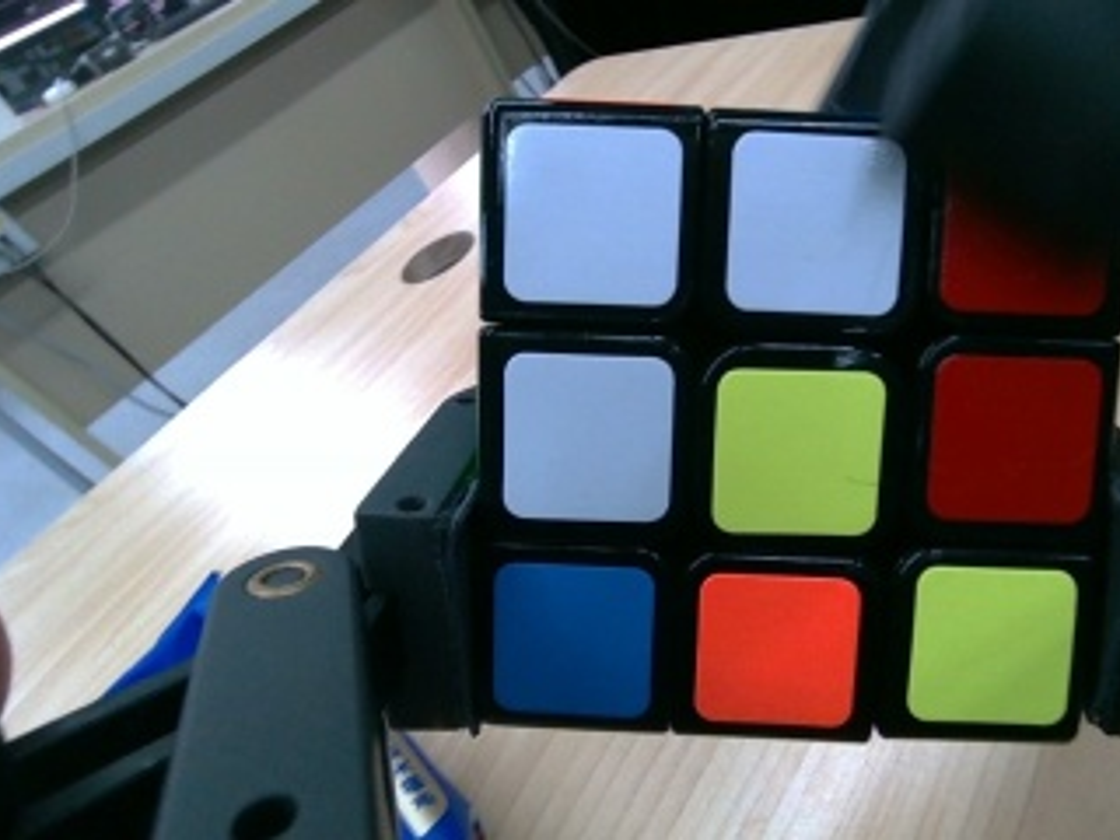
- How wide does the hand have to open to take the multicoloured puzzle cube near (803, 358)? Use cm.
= 6.4
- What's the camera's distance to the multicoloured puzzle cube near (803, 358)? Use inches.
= 3.0
